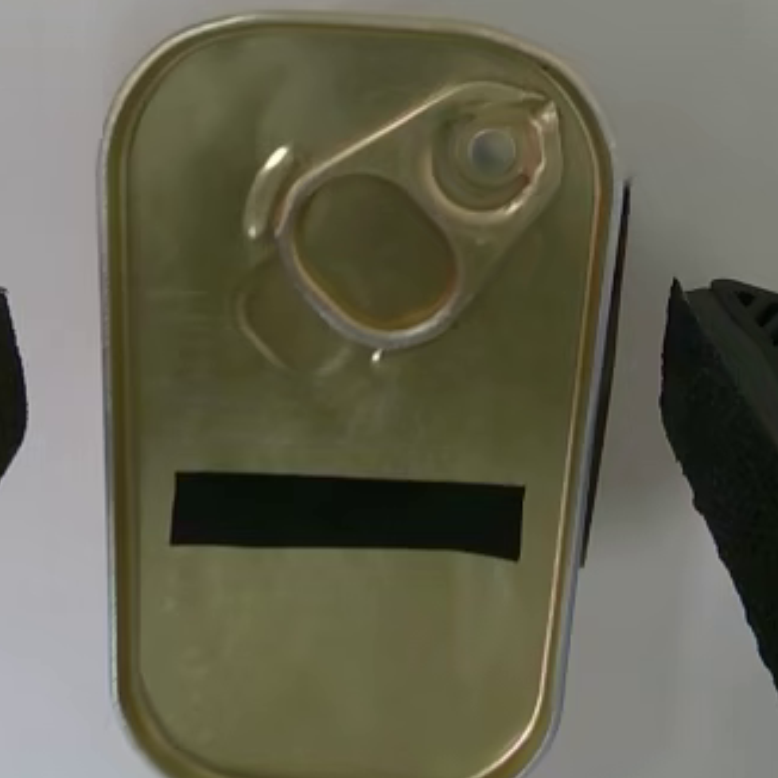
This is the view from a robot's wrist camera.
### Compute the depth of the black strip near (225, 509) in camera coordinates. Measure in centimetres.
11.5 centimetres

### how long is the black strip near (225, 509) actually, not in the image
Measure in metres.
0.042 metres

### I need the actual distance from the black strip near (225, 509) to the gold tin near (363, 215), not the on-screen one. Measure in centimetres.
4.1 centimetres

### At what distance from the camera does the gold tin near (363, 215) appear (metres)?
0.106 metres

